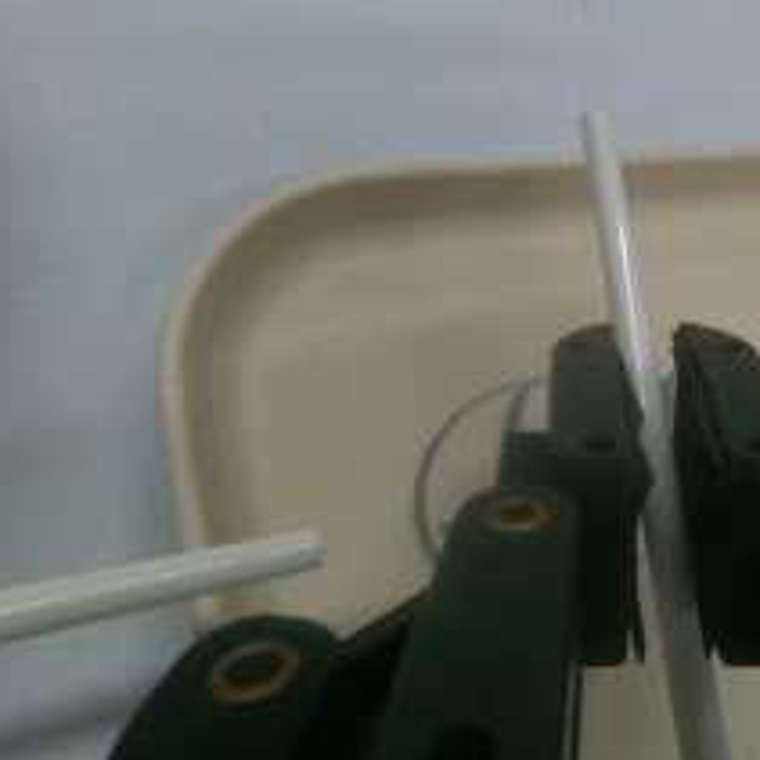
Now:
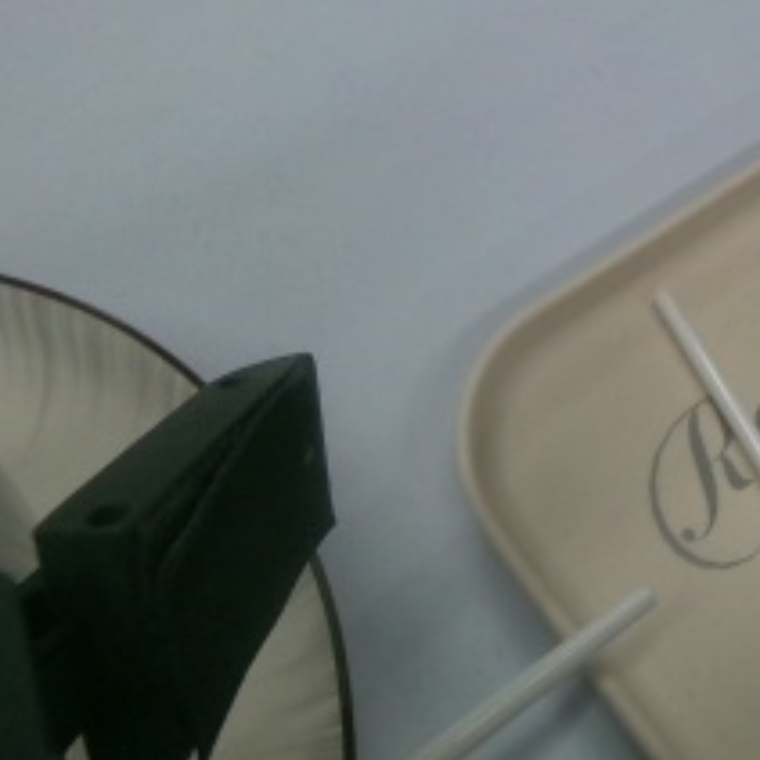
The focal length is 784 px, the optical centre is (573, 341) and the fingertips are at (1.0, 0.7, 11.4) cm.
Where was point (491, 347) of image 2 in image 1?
[300, 187]
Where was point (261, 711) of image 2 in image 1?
out of view
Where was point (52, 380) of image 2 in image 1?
out of view
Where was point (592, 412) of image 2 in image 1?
[399, 332]
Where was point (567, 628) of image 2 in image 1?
[194, 544]
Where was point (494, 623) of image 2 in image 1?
[120, 531]
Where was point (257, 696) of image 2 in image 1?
out of view
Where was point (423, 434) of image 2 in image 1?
[160, 269]
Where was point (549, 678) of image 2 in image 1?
[143, 592]
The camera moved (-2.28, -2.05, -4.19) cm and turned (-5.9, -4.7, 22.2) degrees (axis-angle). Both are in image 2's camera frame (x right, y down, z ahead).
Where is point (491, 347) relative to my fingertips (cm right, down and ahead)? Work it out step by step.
Match in image 1: (300, 187)
Lens distortion: small
Without the rotation = (300, 187) rotated by (5.9, 4.7, -22.2) degrees = (312, 211)
Shift in x = 312 - 491 = -179 px
Pixels from centre = 312 - 573 = -261 px
Depth = (focal length × move right - pixels from centre × move ahead) / shift = (784 × (-2.28) - (-261) × (-4.19)) / (-179) = (-1787.52 - 1093.59) / (-179) = -2881.11 / (-179) = 16.1 cm
Right of the camera = (x - centre x) × depth / focal length = (491 - 573) × 16.1 / 784 = -1.7 cm
Down from the camera = (y - centre y) × depth / focal length = (347 - 341) × 16.1 / 784 = 0.1 cm
From the fingertips = (right, down, depth) - fingertips = (-1.7, 0.1, 16.1) - (1.0, 0.7, 11.4) = (-2.7, -0.6, 4.7) cm
Between the fingers? no
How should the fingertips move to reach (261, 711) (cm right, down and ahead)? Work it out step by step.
Match in image 1: out of view, so can't triangulate
Depth by eye ≈ 12.7 cm
Right of the camera = (x - centre x) × depth / focal length = (261 - 573) × 12.7 / 784 = -5.1 cm
Down from the camera = (y - centre y) × depth / focal length = (711 - 341) × 12.7 / 784 = 6.0 cm
From the fingertips = (right, down, depth) - fingertips = (-5.1, 6.0, 12.7) - (1.0, 0.7, 11.4) = (-6.1, 5.3, 1.3) cm
Between the fingers? no
